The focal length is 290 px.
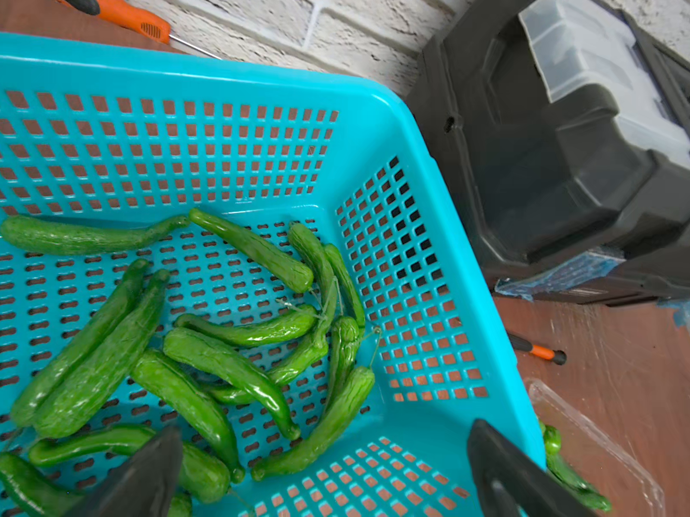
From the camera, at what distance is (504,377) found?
16.7 centimetres

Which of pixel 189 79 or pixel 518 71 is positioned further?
pixel 518 71

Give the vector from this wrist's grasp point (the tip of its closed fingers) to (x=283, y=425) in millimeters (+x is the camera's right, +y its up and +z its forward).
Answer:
(-35, -49, 88)

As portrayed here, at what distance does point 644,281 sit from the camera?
0.257m

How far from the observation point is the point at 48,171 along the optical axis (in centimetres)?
15.9

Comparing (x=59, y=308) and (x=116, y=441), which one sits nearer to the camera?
(x=116, y=441)

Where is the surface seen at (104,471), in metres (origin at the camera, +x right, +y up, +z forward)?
(-0.141, -0.116, 0.159)

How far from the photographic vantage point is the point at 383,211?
22.8 cm

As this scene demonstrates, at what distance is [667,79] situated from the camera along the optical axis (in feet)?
0.732

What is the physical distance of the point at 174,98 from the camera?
0.152 m

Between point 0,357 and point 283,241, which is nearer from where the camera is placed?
point 0,357

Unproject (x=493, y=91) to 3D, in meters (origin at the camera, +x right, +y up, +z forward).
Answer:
(0.103, 0.109, 0.209)

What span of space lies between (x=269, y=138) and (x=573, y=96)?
17.9cm

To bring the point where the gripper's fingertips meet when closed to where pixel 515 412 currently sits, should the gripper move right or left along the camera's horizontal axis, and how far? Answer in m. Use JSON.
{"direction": "right", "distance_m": 0.097}

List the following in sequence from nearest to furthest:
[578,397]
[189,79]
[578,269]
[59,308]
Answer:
[189,79], [59,308], [578,269], [578,397]

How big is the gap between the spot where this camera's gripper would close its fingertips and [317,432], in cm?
11.0

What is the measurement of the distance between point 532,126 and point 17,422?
0.323m

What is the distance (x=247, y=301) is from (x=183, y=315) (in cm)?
4.6

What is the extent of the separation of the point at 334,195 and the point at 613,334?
42.1cm

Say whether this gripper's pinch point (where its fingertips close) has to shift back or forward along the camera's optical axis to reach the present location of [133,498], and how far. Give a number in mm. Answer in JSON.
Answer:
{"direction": "back", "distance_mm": 28}

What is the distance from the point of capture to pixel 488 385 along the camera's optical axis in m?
0.172

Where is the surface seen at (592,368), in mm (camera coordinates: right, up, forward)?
(299, -125, 364)

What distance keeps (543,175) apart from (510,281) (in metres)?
0.085

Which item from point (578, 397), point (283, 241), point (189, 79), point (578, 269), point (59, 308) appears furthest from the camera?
point (578, 397)

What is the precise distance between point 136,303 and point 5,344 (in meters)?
0.072

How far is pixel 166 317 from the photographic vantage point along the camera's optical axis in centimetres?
19.7

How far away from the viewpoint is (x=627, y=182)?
0.512ft
